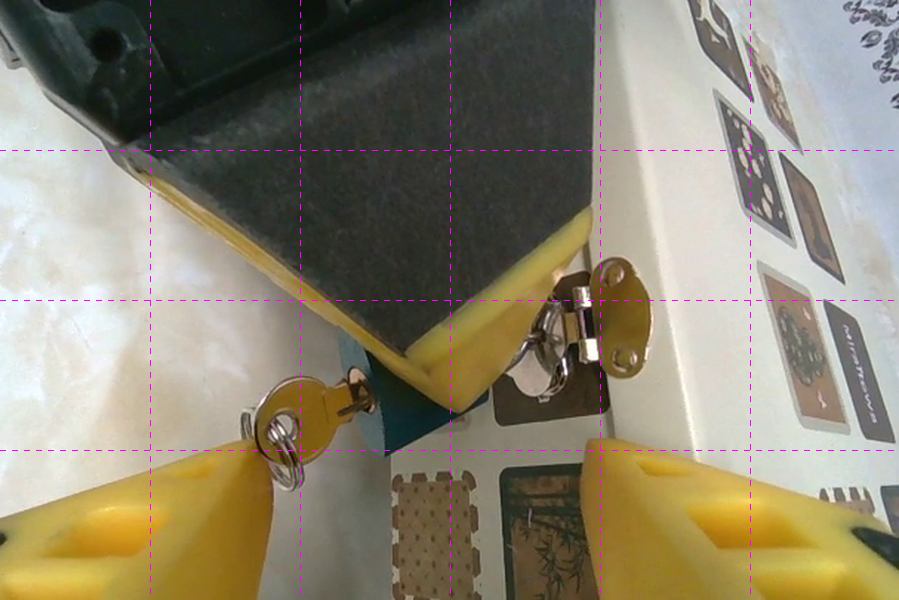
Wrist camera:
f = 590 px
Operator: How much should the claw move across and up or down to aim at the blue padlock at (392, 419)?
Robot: Left by 0.6cm and up by 0.5cm.
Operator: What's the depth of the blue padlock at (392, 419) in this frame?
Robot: Roughly 9.6cm.
